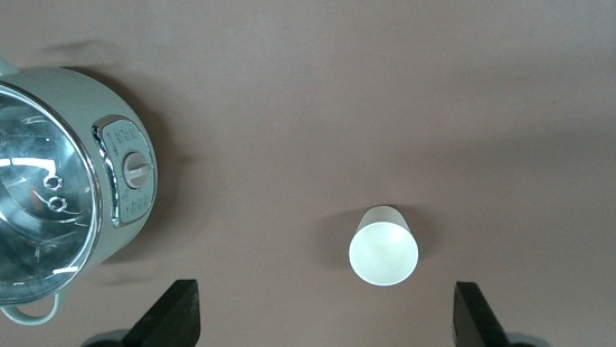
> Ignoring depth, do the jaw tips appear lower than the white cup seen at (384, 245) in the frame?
Yes.
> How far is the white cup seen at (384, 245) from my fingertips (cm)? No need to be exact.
Roughly 32 cm.
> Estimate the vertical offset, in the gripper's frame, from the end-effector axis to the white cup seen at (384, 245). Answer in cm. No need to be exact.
Down by 8 cm.
